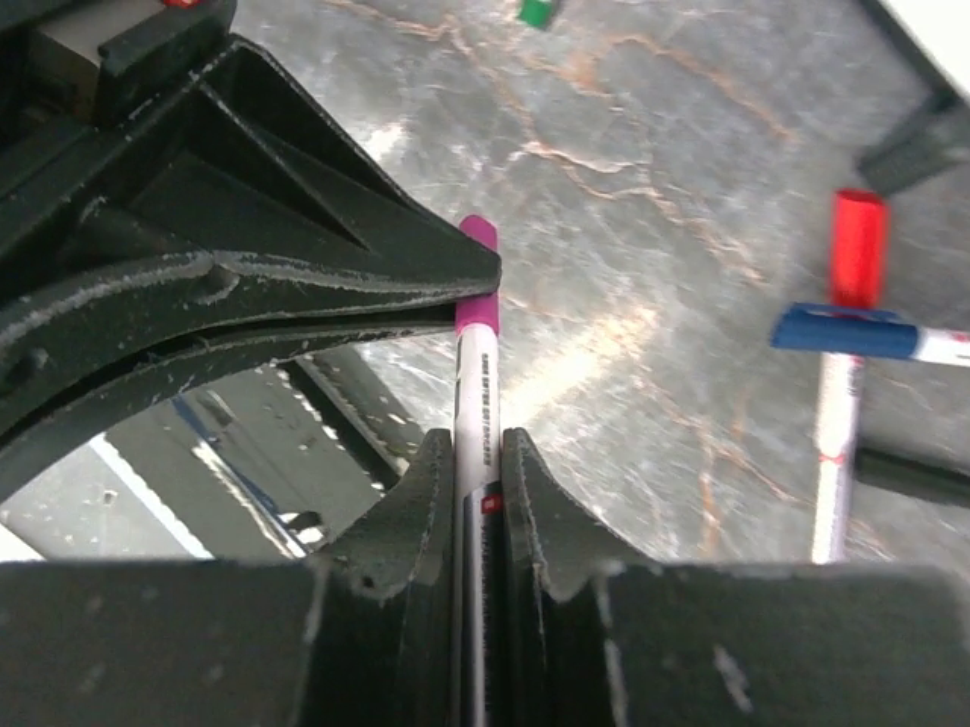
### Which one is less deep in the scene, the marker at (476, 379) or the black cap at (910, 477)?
Pretty sure it's the marker.

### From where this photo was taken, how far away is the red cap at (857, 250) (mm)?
Around 195 mm.

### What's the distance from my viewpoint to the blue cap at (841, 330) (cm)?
It's 20 cm away.

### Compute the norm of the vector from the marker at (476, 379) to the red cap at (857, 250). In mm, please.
Estimated: 129 mm.

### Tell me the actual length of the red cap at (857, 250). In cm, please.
close to 3 cm

